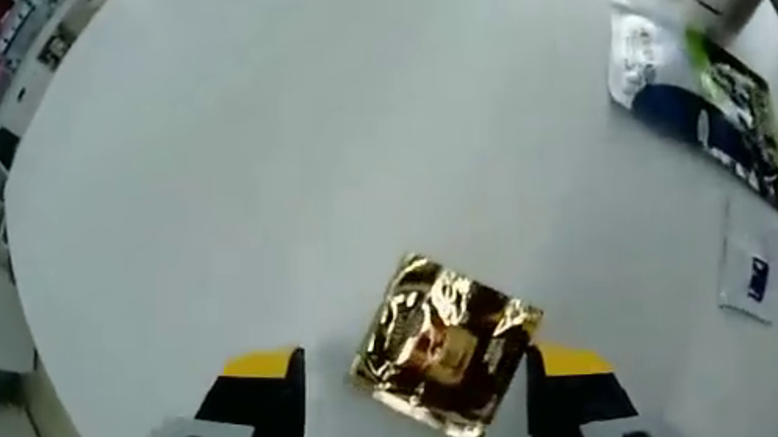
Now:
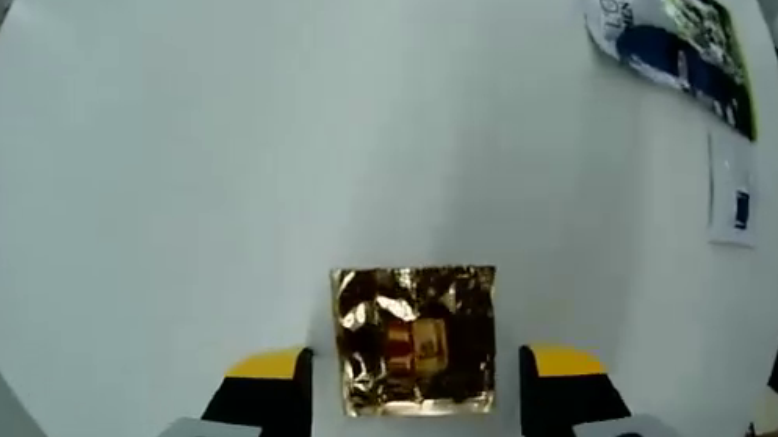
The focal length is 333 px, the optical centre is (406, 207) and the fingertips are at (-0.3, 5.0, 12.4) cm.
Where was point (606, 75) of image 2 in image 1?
[624, 130]
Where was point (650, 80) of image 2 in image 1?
[666, 136]
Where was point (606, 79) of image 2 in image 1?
[624, 133]
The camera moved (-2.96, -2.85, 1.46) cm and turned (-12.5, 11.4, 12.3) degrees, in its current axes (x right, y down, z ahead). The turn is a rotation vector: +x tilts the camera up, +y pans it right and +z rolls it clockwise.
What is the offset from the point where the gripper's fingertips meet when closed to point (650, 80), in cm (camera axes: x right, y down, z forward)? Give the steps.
Match in image 1: (666, 136)
Lens distortion: too large to triangulate
Depth ≈ 13.1 cm
Right of the camera ≈ 12.9 cm
Down from the camera ≈ -6.7 cm
Offset = (right, down, depth) - fingertips = (12.9, -6.7, 13.1) - (-0.3, 5.0, 12.4) = (13.2, -11.7, 0.7) cm
If I closed now, would that point be between the fingertips? no
